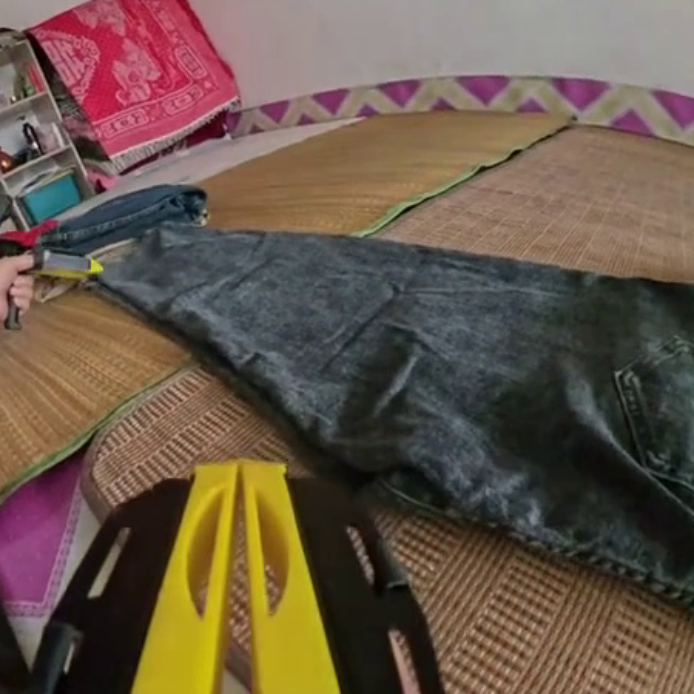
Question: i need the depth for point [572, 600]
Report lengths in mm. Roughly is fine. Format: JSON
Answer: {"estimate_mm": 247}

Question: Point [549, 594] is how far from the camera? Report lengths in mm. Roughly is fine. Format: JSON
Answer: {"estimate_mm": 253}

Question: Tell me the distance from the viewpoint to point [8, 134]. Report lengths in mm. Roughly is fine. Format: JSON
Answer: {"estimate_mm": 2260}

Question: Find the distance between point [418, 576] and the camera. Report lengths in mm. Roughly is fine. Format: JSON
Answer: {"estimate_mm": 277}

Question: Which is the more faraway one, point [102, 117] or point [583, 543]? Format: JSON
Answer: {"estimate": "point [102, 117]"}

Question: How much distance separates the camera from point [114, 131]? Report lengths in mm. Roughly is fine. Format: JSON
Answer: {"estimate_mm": 2376}

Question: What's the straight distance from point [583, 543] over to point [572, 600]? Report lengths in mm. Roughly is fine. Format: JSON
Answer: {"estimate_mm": 40}

